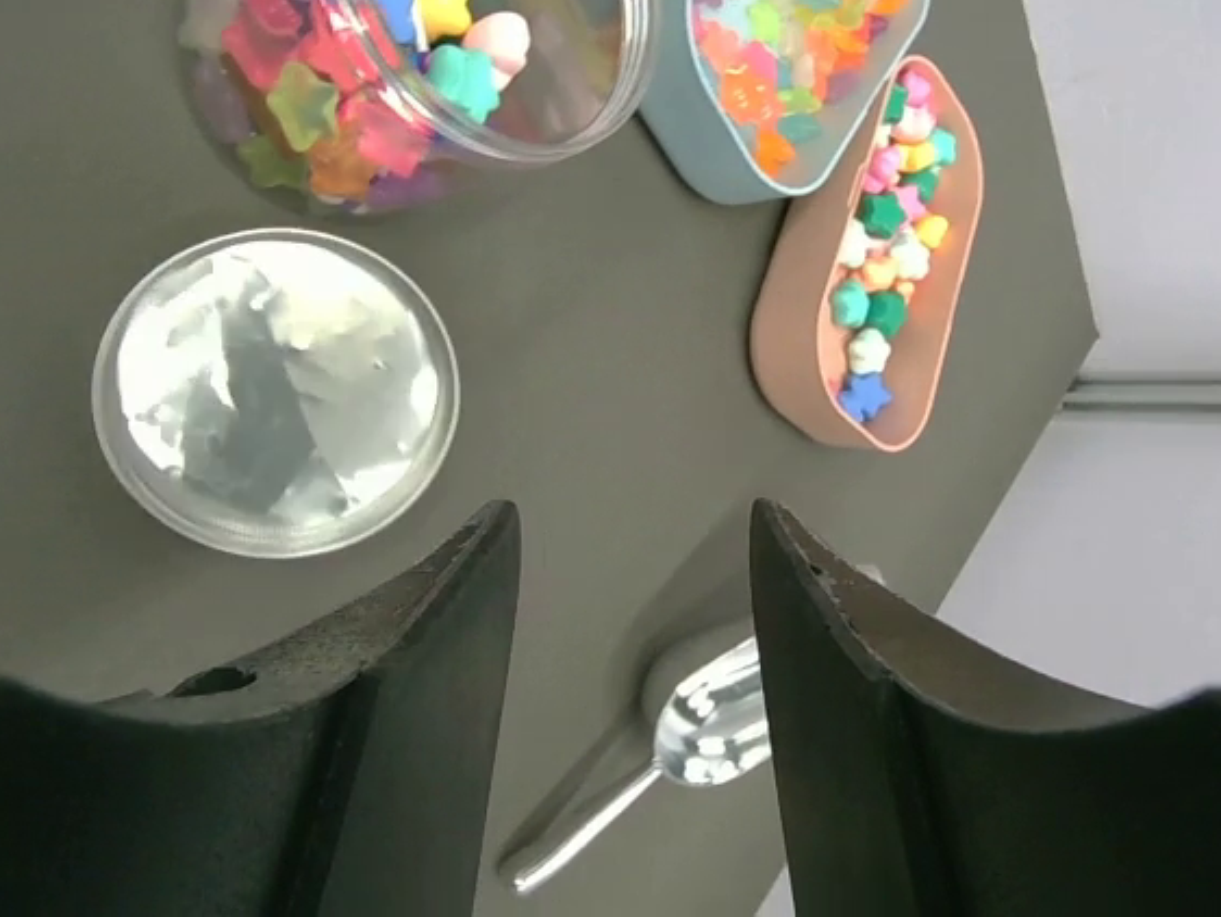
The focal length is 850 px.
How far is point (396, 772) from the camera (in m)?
0.071
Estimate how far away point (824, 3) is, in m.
0.398
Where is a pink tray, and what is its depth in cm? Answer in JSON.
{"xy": [798, 342], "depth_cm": 36.0}
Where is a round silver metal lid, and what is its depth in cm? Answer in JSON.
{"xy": [277, 374], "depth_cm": 23.9}
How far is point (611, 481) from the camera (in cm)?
33.0
